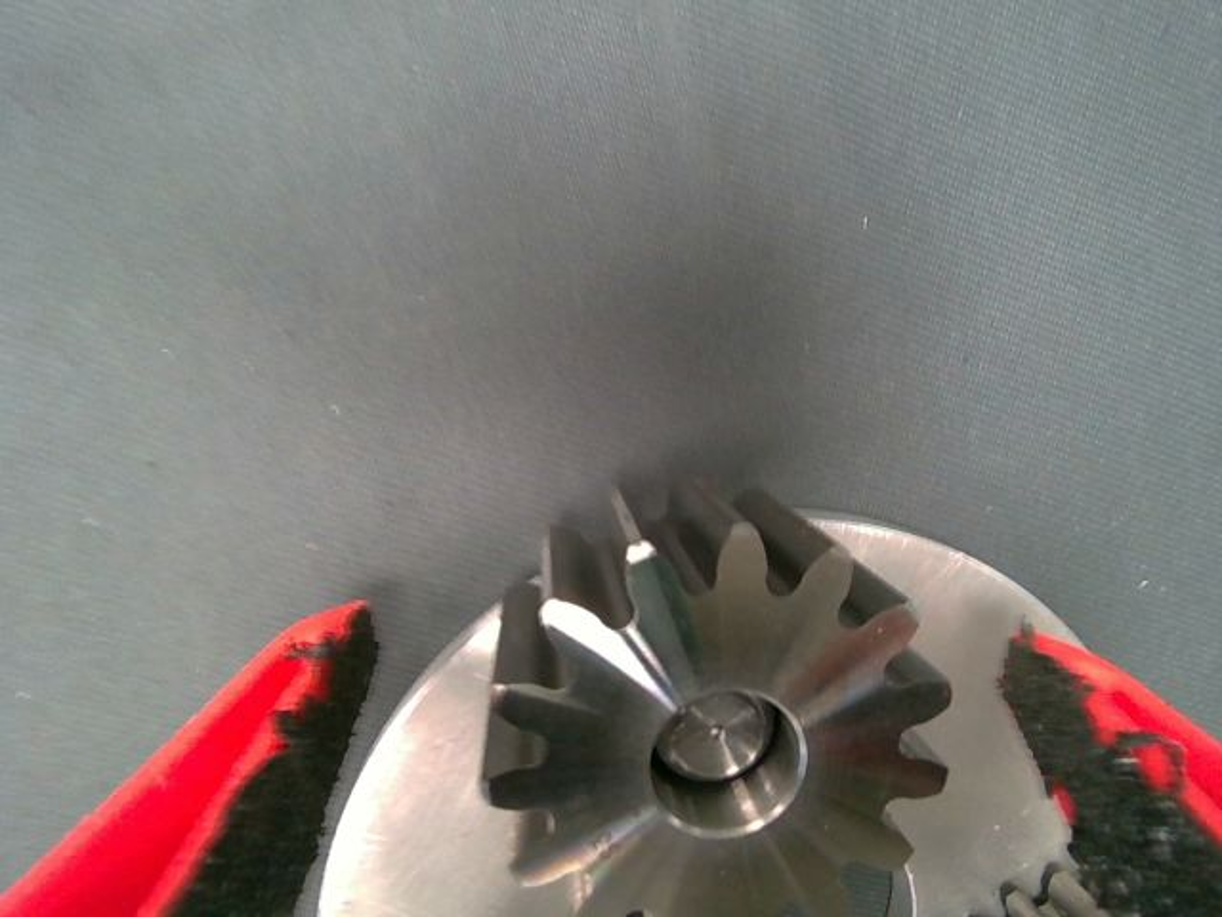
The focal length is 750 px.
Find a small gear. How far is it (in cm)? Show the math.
Position in the image: (711, 686)
Endpoints: (491, 701), (948, 701)
Apparent span = 948 - 491 = 457 px
Physical span ≈ 4.7 cm
Distance from the camera = focal length × physical span / apparent span = 750 × 4.7 / 457 = 7.7 cm
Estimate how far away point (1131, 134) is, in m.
0.113
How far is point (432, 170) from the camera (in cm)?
10.0
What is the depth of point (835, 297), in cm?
11.0
